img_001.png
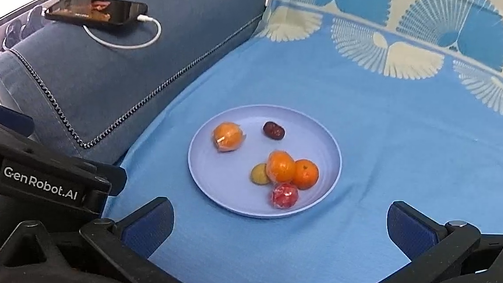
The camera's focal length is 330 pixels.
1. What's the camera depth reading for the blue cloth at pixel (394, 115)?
54.7 cm
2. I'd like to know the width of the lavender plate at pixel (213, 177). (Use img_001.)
20.1 cm
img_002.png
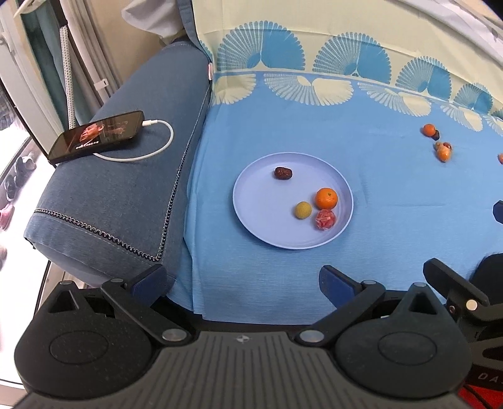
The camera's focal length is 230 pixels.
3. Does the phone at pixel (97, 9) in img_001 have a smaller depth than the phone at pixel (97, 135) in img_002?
no
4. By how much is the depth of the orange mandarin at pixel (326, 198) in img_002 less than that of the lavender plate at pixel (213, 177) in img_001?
5.7 cm
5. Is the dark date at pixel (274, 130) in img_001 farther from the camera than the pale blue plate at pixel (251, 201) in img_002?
yes
